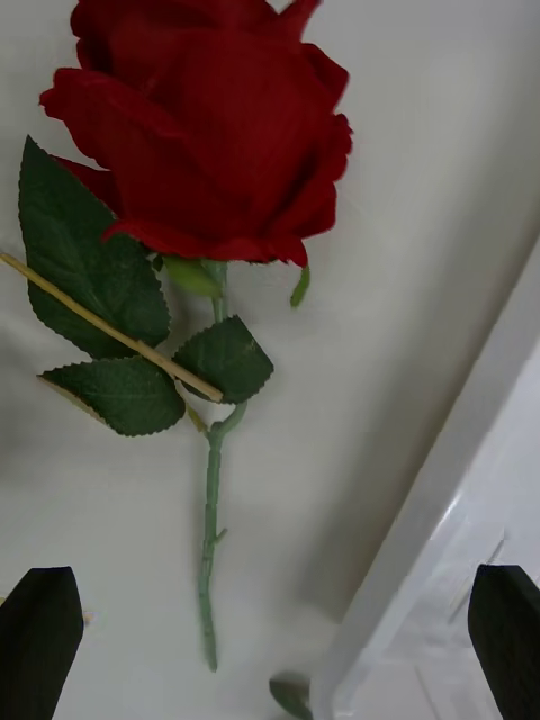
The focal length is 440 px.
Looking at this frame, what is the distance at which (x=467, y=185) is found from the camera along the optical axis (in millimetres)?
160

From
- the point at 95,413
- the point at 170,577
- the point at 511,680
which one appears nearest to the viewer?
the point at 511,680

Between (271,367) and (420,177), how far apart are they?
0.087 meters

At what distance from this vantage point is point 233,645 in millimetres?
251

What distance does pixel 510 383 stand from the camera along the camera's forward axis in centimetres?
15.4

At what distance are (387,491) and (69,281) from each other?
0.169 meters

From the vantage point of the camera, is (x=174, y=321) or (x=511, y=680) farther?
(x=174, y=321)

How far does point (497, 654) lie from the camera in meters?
0.087

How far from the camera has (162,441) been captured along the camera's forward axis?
190 millimetres

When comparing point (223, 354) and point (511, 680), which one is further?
point (223, 354)

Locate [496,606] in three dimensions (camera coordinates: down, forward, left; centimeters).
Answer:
(4.9, 8.8, -4.7)

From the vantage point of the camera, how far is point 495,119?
152mm

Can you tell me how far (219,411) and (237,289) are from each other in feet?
0.174

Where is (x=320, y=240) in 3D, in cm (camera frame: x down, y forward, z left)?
(-4.5, 16.3, -2.0)

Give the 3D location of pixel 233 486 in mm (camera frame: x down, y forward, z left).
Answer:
(58, 204, 14)

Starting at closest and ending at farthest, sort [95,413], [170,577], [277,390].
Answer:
1. [95,413]
2. [277,390]
3. [170,577]

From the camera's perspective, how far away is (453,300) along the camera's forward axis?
178 millimetres

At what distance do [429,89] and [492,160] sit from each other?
0.035 m

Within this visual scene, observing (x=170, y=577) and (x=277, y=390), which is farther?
(x=170, y=577)

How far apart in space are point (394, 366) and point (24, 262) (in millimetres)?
148

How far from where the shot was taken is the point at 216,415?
7.41 inches

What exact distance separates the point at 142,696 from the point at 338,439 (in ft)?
0.679

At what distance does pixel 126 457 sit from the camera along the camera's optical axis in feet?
0.628
